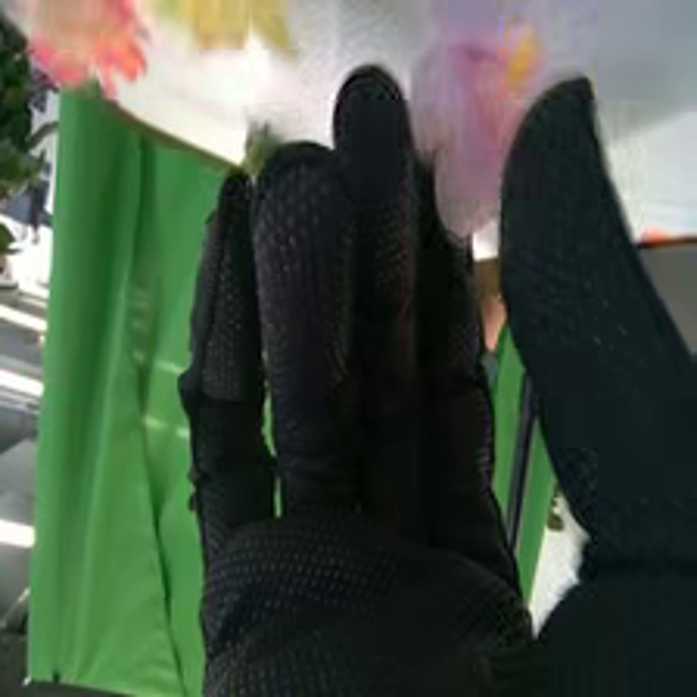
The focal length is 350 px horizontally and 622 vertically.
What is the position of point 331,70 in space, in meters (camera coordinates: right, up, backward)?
(-0.008, 0.057, -0.129)

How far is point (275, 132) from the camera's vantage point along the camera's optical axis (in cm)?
19.1

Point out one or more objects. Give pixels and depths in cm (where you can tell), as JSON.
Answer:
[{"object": "red-pink flower", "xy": [88, 38], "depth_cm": 14.4}, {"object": "pink-purple flower", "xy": [465, 116]}]

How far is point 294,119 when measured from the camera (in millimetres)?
170

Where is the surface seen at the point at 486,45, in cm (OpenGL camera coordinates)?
(3.5, 4.4, -9.1)

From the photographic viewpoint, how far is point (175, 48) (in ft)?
0.499

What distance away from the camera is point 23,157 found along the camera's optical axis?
2.080 m

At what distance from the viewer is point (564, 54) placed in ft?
0.286

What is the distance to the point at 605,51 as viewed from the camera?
0.083 metres

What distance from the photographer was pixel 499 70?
0.089 metres

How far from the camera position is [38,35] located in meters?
0.138
